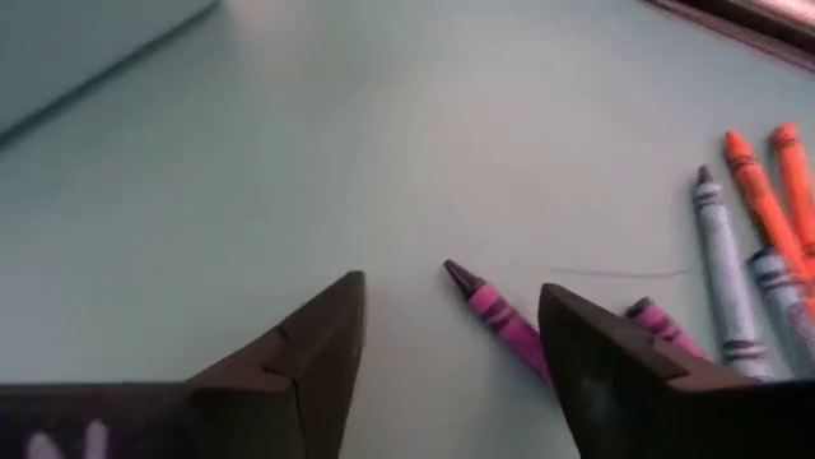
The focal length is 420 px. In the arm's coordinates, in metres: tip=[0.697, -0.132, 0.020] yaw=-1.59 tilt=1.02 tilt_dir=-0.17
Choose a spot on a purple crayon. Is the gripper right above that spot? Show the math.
Purple crayon: pixel (494, 316)
Going straight down, the gripper lands at: (454, 304)
Offset right in the picture ≈ 0.010 m
Offset up in the picture ≈ -0.004 m
Picture right, in the arm's axes = (cos(yaw), sin(yaw)) = (cos(-1.59), sin(-1.59)) = (-0.019, -1.000)
Picture up, in the arm's axes = (-sin(yaw), cos(yaw)) = (1.000, -0.019)
Move = offset right · picture right + offset up · picture up = 0.010 · (-0.019, -1.000) + (-0.004) · (1.000, -0.019) = (-0.004, -0.010) m
Target = tip + move = (0.697, -0.132) + (-0.004, -0.010) = (0.693, -0.142) m
Length of the move = √((-0.004)² + (-0.010)²) = 0.011 m
Lined up (within 0.02 m)? 0.011 < 0.02, so yes
